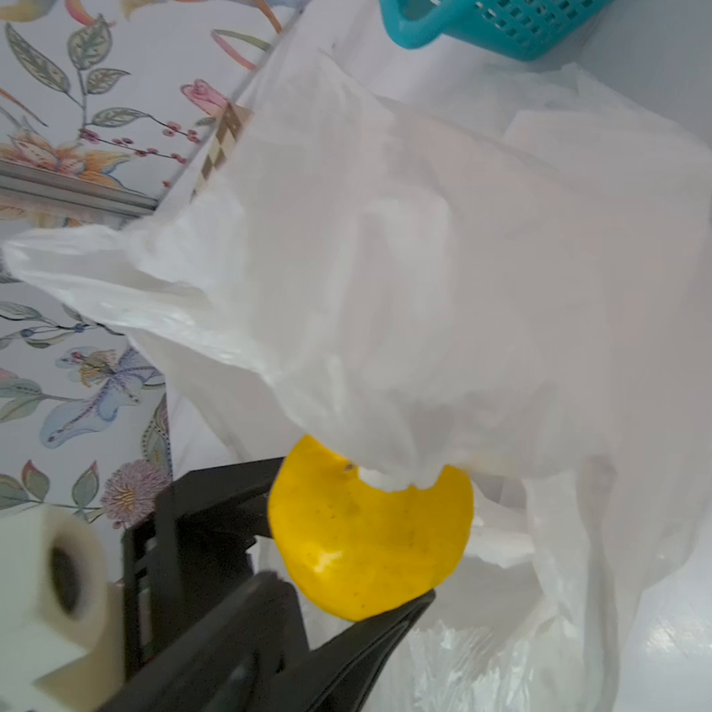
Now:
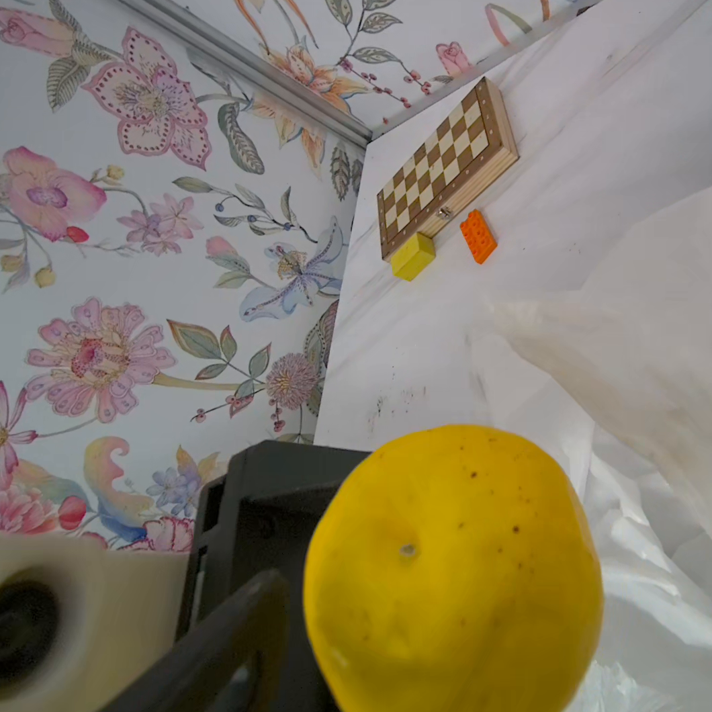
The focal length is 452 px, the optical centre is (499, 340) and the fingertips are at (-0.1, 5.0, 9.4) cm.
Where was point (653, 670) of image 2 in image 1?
[470, 614]
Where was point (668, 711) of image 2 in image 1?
[481, 643]
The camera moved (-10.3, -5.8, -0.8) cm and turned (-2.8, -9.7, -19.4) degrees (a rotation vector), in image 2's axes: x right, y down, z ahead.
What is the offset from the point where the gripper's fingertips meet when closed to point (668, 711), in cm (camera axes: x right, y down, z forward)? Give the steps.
In image 1: (481, 643)
Lens distortion: small
With the camera's turn undone = (481, 643) rotated by (2.8, 9.7, 19.4) degrees = (463, 600)
Shift in x = 463 - 668 = -205 px
Pixels from centre = 463 - 499 = -36 px
Depth = (focal length * move right - pixels from centre * move ahead) / shift = (452 * (-10.3) - (-36) * (-0.8)) / (-205) = (-4655.6 - 28.8) / (-205) = -4684.4 / (-205) = 22.9 cm
Right of the camera ≈ 8.6 cm
Down from the camera ≈ 17.7 cm
From the fingertips = (right, down, depth) - fingertips = (8.6, 17.7, 22.9) - (-0.1, 5.0, 9.4) = (8.7, 12.7, 13.5) cm
Would closing now pinch that exact spot? no
